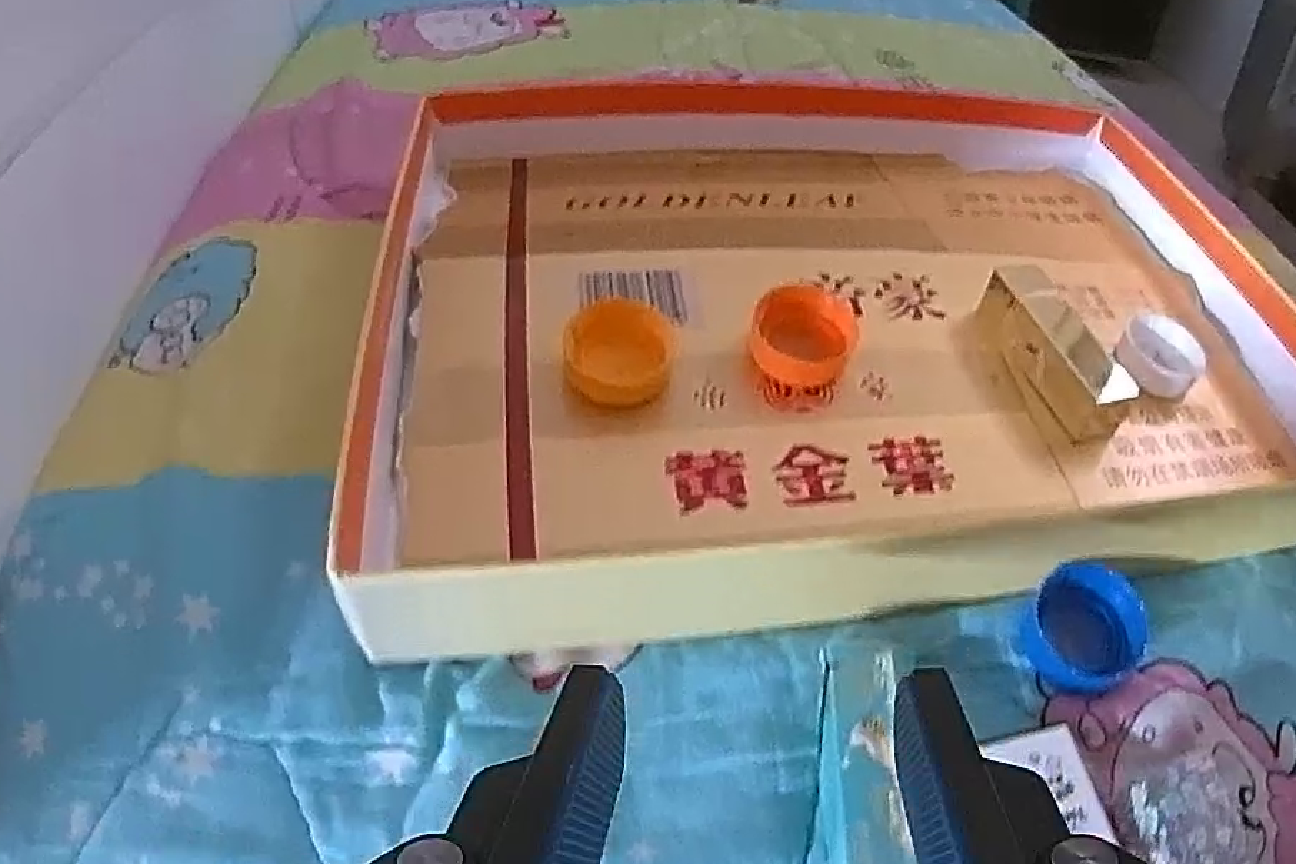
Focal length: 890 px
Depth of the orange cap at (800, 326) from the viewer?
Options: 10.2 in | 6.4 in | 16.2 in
10.2 in
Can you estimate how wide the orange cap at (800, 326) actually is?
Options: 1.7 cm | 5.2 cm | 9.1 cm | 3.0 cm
3.0 cm
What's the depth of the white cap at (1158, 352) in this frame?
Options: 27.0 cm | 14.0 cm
27.0 cm
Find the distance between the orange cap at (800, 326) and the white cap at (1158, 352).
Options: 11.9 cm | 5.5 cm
11.9 cm
